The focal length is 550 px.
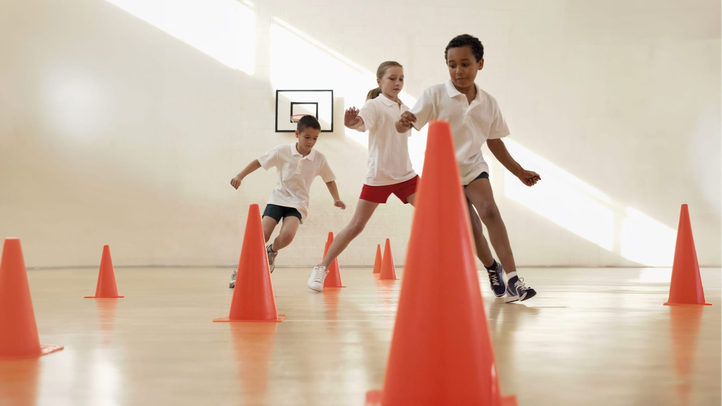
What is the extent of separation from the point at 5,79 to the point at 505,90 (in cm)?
624

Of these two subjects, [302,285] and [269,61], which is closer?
[302,285]

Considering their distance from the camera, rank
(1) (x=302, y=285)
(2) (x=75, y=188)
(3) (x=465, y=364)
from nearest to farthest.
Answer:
(3) (x=465, y=364) → (1) (x=302, y=285) → (2) (x=75, y=188)

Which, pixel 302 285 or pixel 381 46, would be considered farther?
pixel 381 46

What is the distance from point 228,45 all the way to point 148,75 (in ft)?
3.54

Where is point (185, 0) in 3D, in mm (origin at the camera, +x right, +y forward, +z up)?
(-2221, 6969, 2564)

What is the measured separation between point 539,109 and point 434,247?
21.5 feet

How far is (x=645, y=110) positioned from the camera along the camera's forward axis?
705cm

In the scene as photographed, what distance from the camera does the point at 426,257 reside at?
3.12 ft

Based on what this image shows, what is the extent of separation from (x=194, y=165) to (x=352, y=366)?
611cm

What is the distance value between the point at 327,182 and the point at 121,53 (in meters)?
4.20

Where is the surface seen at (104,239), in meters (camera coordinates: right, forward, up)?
(-3.17, 6.82, -0.45)

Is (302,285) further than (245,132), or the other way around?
(245,132)

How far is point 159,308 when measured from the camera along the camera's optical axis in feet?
8.32

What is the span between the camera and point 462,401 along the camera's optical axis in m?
0.86

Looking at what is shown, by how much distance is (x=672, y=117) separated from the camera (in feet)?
23.1

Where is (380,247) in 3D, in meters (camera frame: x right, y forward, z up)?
(0.23, 6.36, -0.52)

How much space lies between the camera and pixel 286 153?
410 centimetres

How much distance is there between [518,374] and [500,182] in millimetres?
5926

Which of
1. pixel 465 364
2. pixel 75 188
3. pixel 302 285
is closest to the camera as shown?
pixel 465 364

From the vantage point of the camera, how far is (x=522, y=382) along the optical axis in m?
1.10

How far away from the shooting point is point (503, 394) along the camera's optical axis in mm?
1016

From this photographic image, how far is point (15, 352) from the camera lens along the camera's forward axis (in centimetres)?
140
